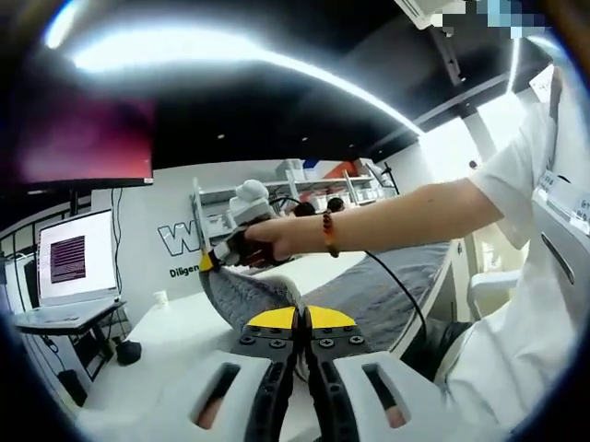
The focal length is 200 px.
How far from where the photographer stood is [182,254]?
2412mm

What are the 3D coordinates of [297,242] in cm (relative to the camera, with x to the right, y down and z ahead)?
(-0.1, 3.1, 27.2)

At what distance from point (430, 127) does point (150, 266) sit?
7.19m

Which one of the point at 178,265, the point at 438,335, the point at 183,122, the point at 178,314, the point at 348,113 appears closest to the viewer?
the point at 438,335

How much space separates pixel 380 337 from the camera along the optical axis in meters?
0.19

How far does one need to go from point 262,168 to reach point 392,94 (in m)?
2.99

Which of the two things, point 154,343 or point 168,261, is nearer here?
point 154,343

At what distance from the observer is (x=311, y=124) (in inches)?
124.74

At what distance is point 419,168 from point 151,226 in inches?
262.51

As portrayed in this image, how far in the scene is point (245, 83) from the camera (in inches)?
73.78

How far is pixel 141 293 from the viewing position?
1821 mm

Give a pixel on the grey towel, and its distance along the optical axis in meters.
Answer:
(370, 291), 0.355 meters

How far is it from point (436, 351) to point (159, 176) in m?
3.39

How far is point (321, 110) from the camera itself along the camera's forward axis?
2.87 m

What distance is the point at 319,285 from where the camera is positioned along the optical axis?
541 millimetres

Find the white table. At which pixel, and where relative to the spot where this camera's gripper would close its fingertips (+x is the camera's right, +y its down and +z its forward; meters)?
(176, 331), offset (-0.321, 0.246, 0.255)

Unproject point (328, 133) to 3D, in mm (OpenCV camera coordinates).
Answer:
(615, -1753, 3651)

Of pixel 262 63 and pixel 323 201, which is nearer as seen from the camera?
pixel 262 63

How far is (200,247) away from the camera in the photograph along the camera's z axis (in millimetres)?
2601
